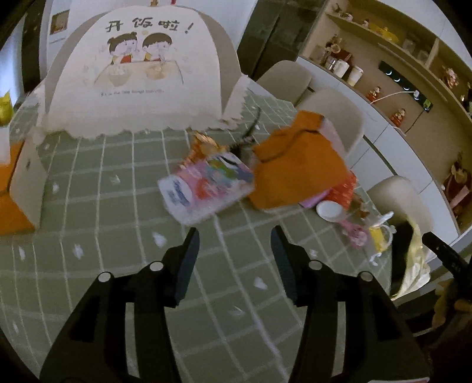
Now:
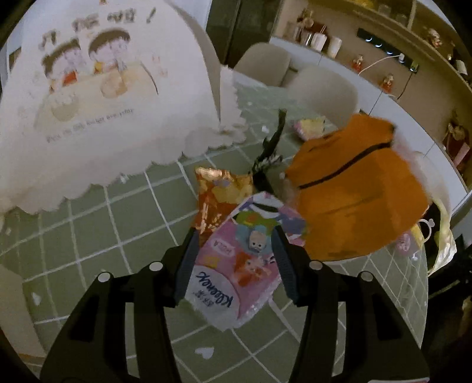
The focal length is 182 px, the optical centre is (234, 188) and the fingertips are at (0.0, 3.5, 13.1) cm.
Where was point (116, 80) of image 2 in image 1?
[157, 69]
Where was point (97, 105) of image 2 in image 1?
[141, 81]
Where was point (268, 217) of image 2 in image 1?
[229, 167]
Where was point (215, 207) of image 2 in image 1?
[198, 154]
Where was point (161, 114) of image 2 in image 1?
[182, 98]
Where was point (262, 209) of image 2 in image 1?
[227, 161]
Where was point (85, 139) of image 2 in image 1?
[127, 101]
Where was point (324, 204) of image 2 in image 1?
[272, 171]
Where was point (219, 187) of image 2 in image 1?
[205, 146]
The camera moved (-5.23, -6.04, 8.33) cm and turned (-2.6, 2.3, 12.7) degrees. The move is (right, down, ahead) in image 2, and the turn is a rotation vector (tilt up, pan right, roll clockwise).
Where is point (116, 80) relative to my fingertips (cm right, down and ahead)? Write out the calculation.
In image 1: (157, 69)
Lens distortion: too large to triangulate
Depth by eye ≈ 15.0 cm
Right of the camera ≈ -13.6 cm
Down from the camera ≈ -12.5 cm
From the fingertips = (right, down, depth) - fingertips = (-13.6, -12.5, 15.0) - (0.0, 3.5, 13.1) = (-13.6, -16.0, 1.9) cm
Between the fingers? no
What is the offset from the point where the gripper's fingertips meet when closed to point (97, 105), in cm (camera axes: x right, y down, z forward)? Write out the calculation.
In image 1: (141, 81)
Lens distortion: too large to triangulate
Depth by eye ≈ 14.6 cm
Right of the camera ≈ -15.5 cm
Down from the camera ≈ -9.4 cm
From the fingertips = (right, down, depth) - fingertips = (-15.5, -9.4, 14.6) - (0.0, 3.5, 13.1) = (-15.5, -12.9, 1.5) cm
Between the fingers? no
